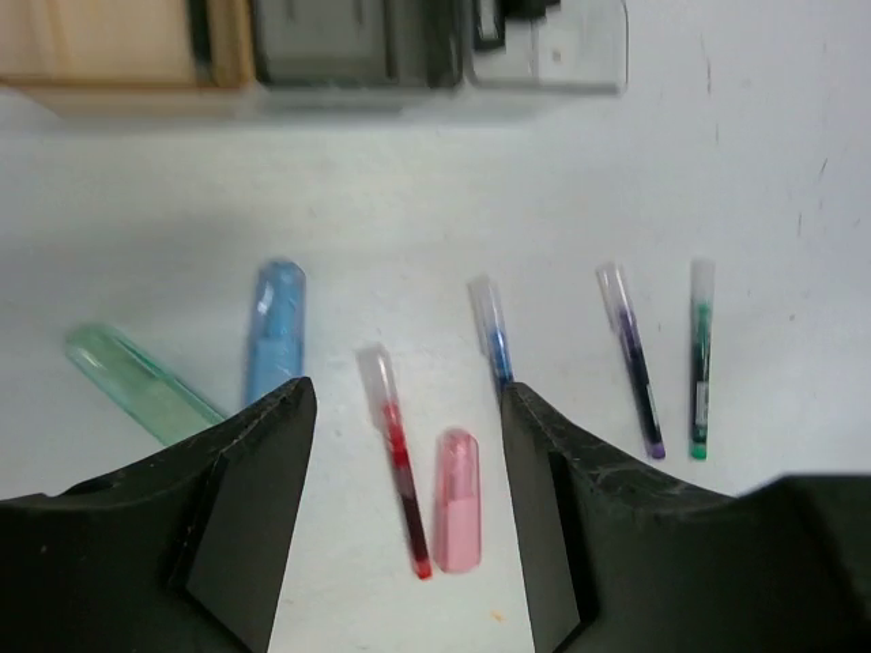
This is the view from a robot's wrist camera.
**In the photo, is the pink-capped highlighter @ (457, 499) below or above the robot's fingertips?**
below

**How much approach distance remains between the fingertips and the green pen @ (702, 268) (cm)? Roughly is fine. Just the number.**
18

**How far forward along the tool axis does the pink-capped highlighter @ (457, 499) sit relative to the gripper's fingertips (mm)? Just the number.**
38

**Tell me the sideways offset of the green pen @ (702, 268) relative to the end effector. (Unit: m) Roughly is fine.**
right by 0.19

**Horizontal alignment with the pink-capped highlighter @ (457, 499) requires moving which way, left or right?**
right

